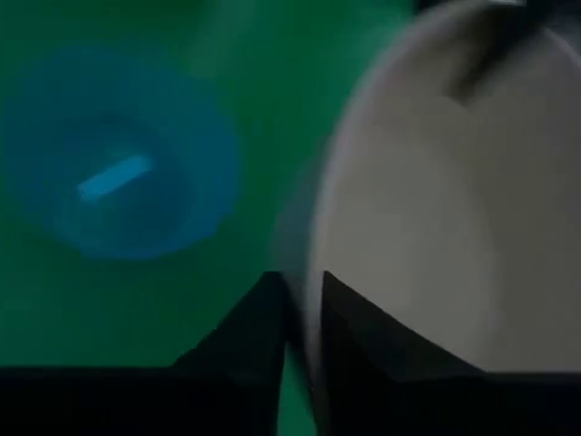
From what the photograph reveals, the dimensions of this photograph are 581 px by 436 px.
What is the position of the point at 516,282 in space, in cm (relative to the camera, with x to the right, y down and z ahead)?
(9.4, 2.7, 17.3)

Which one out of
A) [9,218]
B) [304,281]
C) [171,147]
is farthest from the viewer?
[171,147]

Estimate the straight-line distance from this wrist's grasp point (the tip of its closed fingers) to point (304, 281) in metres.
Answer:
0.03

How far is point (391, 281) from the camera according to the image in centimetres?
14.6

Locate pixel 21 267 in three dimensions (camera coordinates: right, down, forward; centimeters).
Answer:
(-13.2, 2.4, 18.1)

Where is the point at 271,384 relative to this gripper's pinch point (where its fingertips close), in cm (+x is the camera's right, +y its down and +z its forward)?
(-0.4, 0.7, -4.7)

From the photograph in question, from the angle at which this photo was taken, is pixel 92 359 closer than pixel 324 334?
No

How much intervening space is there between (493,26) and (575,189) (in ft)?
0.27

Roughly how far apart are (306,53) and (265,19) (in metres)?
0.04

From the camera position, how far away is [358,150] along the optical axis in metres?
0.14

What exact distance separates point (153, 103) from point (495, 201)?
0.662 feet

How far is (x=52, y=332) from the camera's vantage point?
179 mm

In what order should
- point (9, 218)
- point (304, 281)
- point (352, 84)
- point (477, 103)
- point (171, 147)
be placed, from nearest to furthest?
point (304, 281) < point (477, 103) < point (9, 218) < point (171, 147) < point (352, 84)

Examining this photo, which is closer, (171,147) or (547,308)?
(547,308)

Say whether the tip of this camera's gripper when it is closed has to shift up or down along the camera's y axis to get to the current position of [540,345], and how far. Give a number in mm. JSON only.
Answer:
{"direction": "down", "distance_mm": 33}

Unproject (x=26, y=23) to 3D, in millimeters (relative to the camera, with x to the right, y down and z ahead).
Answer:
(-158, -117, 221)

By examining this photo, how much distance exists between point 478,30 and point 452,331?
0.11 meters

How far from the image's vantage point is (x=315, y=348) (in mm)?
82

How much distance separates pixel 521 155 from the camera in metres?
0.17

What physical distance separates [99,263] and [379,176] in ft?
0.49

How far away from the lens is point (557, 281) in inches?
6.66

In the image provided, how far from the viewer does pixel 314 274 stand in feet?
0.27

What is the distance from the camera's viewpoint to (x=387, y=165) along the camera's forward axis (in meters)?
0.15

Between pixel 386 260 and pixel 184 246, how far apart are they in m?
0.13

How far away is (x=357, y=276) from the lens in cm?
13.8

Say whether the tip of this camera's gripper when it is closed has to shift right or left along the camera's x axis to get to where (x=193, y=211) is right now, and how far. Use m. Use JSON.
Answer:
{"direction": "left", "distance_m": 0.061}
